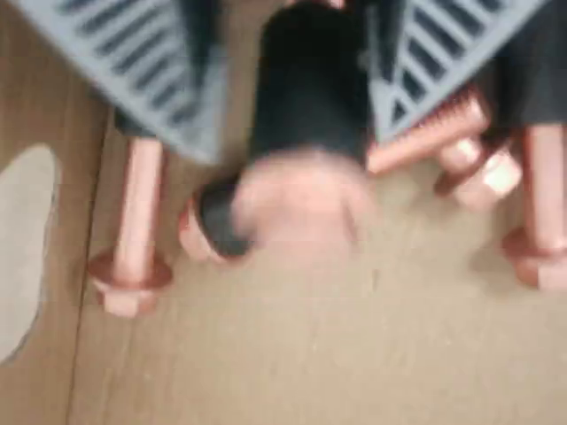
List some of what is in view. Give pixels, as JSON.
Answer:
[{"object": "box floor", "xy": [265, 372]}, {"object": "black sleeve", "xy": [306, 115]}]

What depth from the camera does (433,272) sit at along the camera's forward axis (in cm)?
13.8

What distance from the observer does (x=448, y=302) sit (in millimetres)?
138

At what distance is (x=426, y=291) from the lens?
0.457 feet
